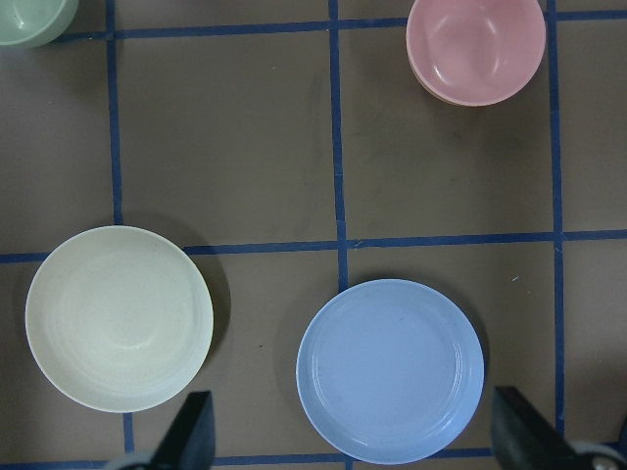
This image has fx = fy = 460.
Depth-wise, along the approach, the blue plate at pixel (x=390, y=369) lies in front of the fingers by 0.334 meters.
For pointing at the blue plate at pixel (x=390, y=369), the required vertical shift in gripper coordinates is down.
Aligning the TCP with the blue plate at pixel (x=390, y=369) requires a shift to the right.
